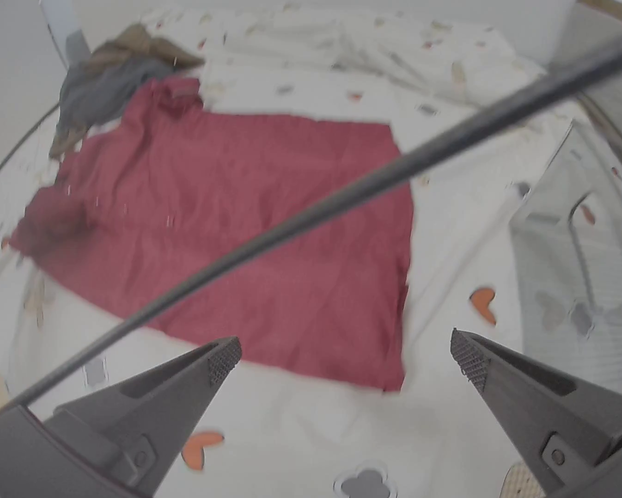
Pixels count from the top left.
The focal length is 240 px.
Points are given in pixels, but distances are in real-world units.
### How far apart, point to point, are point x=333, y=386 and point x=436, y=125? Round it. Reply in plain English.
I get 39 cm.

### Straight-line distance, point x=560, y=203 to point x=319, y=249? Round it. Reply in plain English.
roughly 23 cm

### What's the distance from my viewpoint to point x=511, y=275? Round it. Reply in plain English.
I'd estimate 20 cm.

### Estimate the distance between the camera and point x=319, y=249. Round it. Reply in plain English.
Close to 23 cm.

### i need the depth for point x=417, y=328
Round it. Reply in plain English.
Depth: 19 cm.

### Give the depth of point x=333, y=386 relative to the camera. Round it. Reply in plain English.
Depth: 18 cm.

